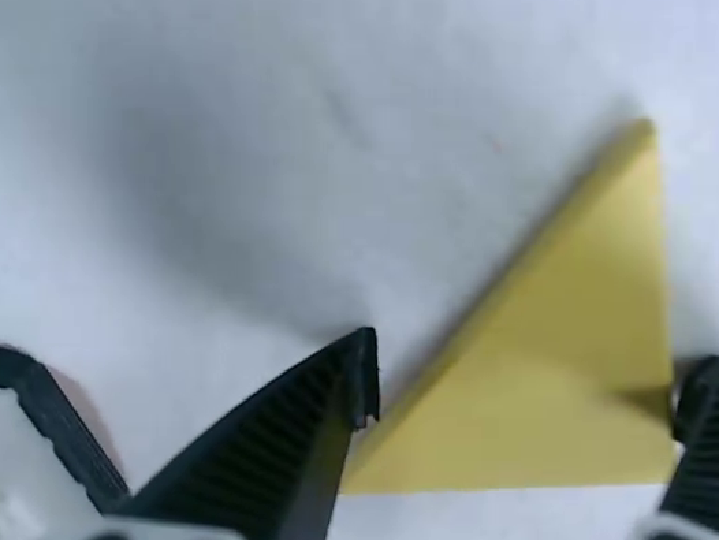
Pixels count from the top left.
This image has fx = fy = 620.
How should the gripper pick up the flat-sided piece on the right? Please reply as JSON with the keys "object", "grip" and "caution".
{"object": "yellow triangular piece", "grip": "close the fingers gently on opposite sides, away from the pointed corners", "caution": "a sloping side may make it slip or turn, so check the hold before lifting"}
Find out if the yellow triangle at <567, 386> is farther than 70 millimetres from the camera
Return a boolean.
true
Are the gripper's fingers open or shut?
The gripper's fingers are open.
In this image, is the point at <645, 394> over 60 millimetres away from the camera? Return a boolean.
true
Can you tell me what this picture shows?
A yellow triangular piece rests on a pale surface between the black ribbed fingers of a gripper.
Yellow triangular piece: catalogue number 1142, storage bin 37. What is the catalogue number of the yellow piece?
The yellow piece's catalogue number is 1142.
